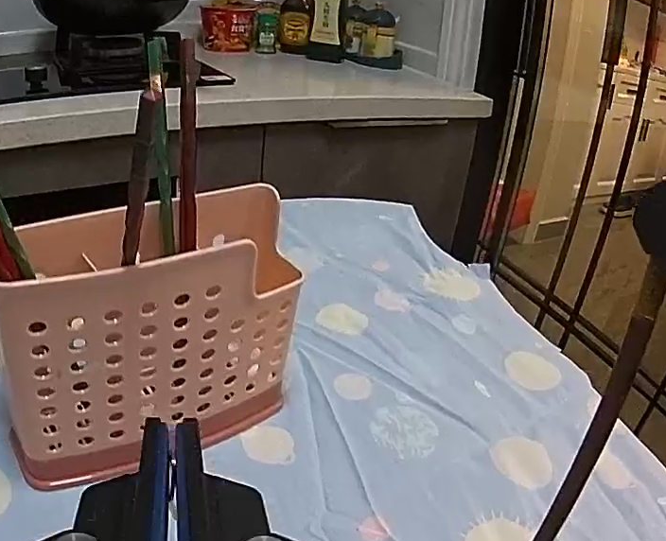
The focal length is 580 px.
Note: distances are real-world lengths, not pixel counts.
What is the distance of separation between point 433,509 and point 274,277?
0.181 metres

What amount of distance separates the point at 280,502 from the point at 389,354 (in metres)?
0.179

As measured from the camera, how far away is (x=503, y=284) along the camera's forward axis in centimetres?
135.1

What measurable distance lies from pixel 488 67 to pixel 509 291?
0.502 metres

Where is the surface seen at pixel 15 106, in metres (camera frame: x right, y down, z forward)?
(-0.458, -0.252, 0.748)

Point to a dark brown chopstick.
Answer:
[578,473]

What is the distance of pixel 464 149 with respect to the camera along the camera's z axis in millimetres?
1214

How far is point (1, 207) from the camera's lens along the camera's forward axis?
0.857ft

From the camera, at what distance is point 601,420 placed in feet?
0.475

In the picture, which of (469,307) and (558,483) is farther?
(469,307)

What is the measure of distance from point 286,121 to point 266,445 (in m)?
0.663

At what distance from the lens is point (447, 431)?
40.8 cm

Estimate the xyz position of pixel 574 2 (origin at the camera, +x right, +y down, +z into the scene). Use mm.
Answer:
(1010, -1012, 1982)

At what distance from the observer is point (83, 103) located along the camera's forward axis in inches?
30.90

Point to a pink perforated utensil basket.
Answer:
(143, 359)

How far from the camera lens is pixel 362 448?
1.246 feet

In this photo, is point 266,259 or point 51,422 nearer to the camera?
point 51,422

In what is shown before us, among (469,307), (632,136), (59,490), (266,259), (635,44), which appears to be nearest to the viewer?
(59,490)

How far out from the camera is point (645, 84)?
892 mm
